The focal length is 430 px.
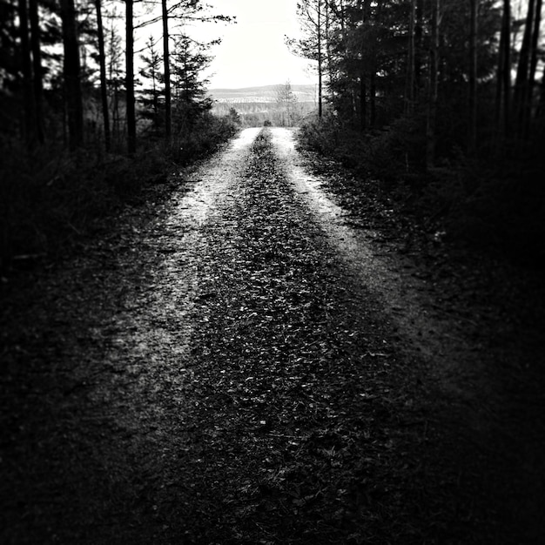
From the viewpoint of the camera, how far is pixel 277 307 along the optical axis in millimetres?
7023

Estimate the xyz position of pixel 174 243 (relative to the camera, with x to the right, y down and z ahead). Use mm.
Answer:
(-2019, -601, 8938)

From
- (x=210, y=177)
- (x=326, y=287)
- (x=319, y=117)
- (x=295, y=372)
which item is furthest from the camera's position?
(x=319, y=117)

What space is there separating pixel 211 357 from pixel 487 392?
3.41m

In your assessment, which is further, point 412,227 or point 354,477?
point 412,227

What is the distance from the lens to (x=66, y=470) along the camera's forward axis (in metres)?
4.04

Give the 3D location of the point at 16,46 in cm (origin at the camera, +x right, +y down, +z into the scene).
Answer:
(-488, -430, 826)

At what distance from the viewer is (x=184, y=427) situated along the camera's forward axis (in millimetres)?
4891

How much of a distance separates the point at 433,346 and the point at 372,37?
1365cm

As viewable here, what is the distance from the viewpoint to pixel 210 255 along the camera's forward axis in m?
8.59

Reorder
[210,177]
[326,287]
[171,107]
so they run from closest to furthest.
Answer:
[326,287]
[210,177]
[171,107]

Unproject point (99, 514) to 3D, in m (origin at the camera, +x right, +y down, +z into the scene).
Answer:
(-1.55, 2.17, 3.90)

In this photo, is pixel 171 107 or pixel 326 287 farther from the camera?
pixel 171 107

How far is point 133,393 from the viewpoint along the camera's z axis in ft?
16.5

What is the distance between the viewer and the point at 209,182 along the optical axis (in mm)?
14320

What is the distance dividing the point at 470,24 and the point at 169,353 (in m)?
9.23

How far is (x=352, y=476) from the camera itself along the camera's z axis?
4527 mm

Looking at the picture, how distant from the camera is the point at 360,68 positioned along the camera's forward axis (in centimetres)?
1639

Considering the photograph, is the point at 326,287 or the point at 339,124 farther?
the point at 339,124

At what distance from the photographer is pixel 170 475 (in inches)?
174

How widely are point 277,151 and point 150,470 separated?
19.6m

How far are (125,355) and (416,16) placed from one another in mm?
15542

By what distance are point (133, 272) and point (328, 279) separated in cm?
339
